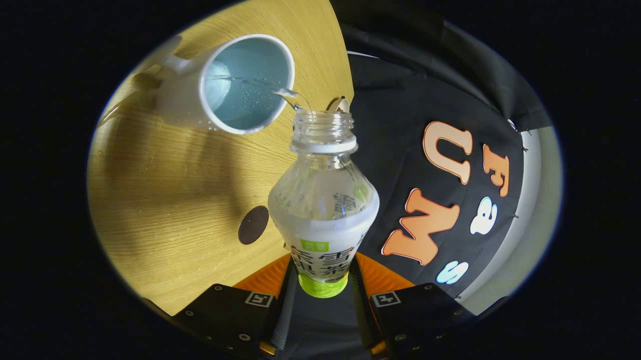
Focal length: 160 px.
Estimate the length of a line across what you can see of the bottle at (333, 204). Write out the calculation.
Physical size: about 5.5 cm
Edges: (274, 185), (374, 218)
Size in pixels = sqrt((374 - 274)^2 + (218 - 185)^2) = 105 px
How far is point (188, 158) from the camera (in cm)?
13.8
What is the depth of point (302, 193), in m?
0.075
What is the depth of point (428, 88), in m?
0.636
